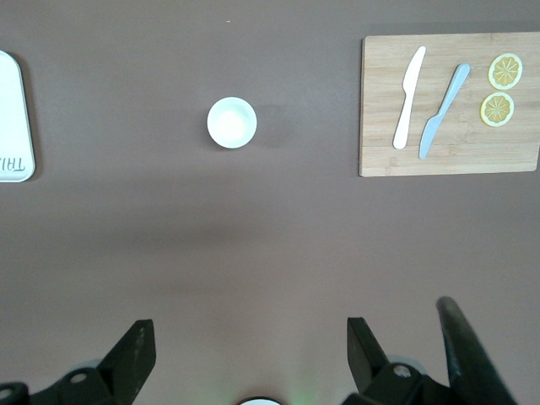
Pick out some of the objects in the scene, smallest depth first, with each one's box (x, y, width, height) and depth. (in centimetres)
1. white round object: [208, 97, 48, 51]; 51.8 cm
2. light blue knife: [419, 63, 52, 96]; 56.4 cm
3. white knife: [393, 46, 33, 103]; 56.5 cm
4. lemon slice: [489, 53, 34, 36]; 57.0 cm
5. white tray: [0, 51, 35, 131]; 58.1 cm
6. lemon slice: [480, 92, 34, 35]; 58.4 cm
7. wooden cutting board: [359, 32, 181, 144]; 59.5 cm

